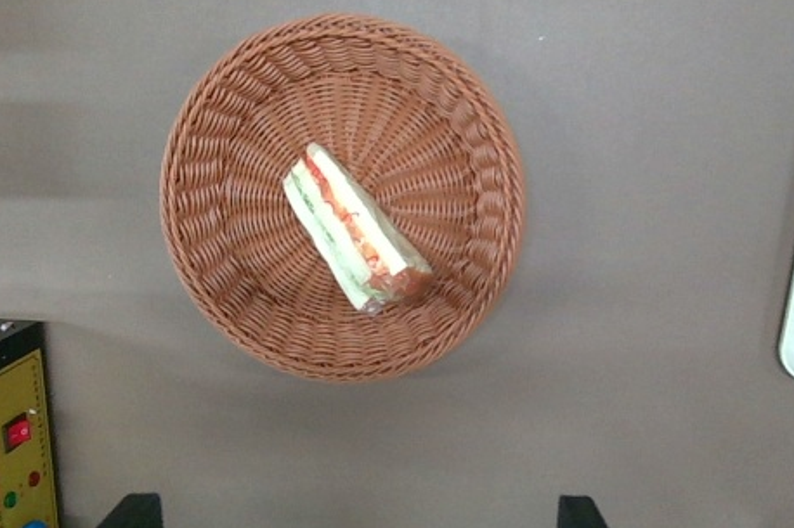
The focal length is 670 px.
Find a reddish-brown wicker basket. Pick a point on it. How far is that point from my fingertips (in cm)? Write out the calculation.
Where the fingertips would meet: at (365, 506), depth ≈ 16.3 cm
Reddish-brown wicker basket: at (366, 87), depth ≈ 55.7 cm
Forward = object depth − fingertip depth = 55.7 − 16.3 = 39.4 cm
Right of the fingertips ≈ -2.8 cm
Down from the fingertips ≈ -22.2 cm
Straight-line distance = √(forward² + right² + down²) = √(39.4² + (-2.8)² + (-22.2)²) = 45.3 cm
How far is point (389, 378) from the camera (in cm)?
56.5
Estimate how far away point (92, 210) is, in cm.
59.3
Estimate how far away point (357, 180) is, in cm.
56.5
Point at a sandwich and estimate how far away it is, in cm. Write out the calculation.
Pixel: (378, 265)
Opposite edges: (323, 255), (378, 208)
Size in pixels = √((378 − 323)² + (255 − 208)²) = 72 px
Physical size ≈ 5.5 cm
Depth = focal length × physical size ÷ size in pixels = 670 × 5.5 ÷ 72 = 51.2 cm
